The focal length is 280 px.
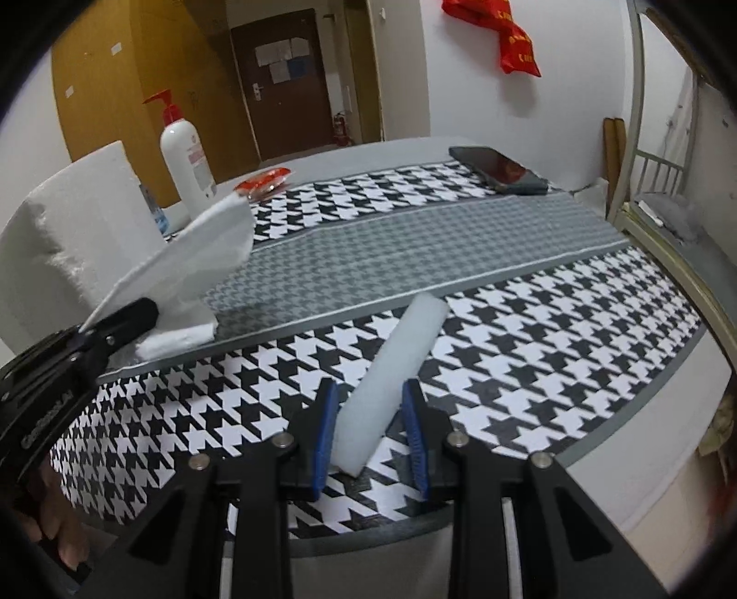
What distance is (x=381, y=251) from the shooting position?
0.709ft

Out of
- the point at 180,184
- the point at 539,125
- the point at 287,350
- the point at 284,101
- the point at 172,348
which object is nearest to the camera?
the point at 172,348

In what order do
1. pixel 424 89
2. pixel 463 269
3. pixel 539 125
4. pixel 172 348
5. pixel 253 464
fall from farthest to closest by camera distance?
pixel 539 125 > pixel 424 89 > pixel 463 269 > pixel 172 348 > pixel 253 464

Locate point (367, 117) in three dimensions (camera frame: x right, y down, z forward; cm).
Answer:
(-1.7, -185.6, 220.9)

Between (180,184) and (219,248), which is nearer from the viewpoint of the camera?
(219,248)

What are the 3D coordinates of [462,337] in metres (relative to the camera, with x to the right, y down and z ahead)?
(0.053, 0.013, 0.154)

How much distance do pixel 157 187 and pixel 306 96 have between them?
2709 millimetres

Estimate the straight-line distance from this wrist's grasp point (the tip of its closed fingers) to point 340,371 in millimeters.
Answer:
26

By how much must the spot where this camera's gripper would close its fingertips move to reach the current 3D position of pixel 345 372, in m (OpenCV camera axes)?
(-0.014, -0.005, 0.019)

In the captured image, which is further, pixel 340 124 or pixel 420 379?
pixel 340 124

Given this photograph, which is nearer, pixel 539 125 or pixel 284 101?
pixel 539 125

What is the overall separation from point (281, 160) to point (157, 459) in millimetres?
3699

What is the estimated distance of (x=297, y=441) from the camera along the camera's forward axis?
0.254ft

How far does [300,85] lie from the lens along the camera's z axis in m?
2.577

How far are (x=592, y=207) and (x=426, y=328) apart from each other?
1.975m

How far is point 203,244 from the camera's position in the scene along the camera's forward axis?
0.112m

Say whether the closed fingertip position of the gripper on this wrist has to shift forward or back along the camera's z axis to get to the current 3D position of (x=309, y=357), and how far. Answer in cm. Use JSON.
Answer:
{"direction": "forward", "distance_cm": 2.8}

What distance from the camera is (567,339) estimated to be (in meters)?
0.141

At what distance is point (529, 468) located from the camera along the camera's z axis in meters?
0.060

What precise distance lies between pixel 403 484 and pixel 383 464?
0.042 ft

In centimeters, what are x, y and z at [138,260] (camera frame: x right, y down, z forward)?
(-22.6, -5.2, 20.5)

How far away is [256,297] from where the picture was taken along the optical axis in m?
0.198

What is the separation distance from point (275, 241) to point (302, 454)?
216 millimetres

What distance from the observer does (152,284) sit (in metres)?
0.109

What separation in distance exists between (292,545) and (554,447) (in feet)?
0.421

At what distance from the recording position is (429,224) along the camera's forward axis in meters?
0.236

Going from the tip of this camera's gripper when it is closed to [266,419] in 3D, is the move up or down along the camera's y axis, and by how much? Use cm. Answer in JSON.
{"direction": "down", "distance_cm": 1.9}
